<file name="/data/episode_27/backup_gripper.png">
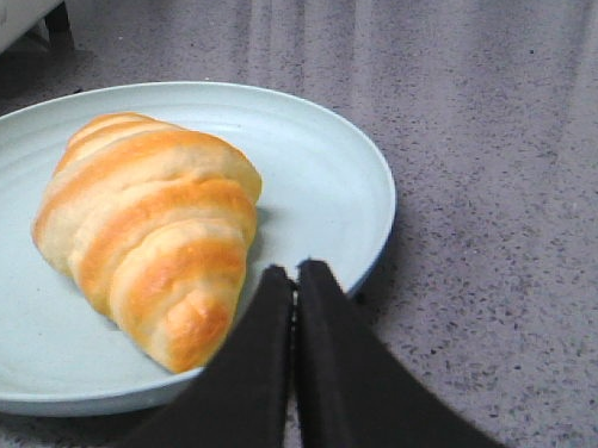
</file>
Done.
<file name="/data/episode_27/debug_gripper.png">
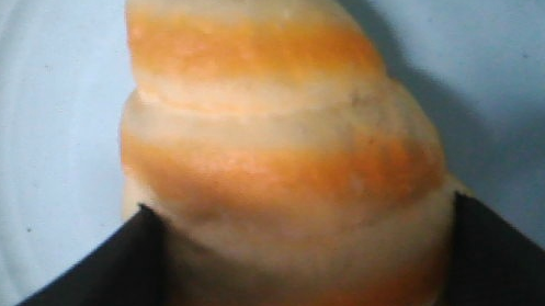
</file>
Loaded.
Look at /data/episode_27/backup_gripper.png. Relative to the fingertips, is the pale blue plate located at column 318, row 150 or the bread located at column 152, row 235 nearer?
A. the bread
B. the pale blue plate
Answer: A. the bread
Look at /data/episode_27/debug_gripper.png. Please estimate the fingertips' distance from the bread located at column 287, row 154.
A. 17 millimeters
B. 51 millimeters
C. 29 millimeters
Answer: C. 29 millimeters
